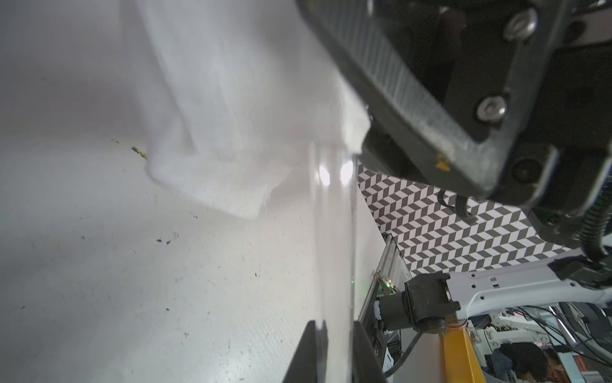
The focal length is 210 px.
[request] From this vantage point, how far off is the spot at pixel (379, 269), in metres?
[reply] 0.55 m
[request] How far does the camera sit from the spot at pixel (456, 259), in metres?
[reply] 0.65 m
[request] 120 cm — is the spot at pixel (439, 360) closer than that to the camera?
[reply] Yep
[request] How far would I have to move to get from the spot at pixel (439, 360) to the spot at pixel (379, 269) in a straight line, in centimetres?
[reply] 32 cm
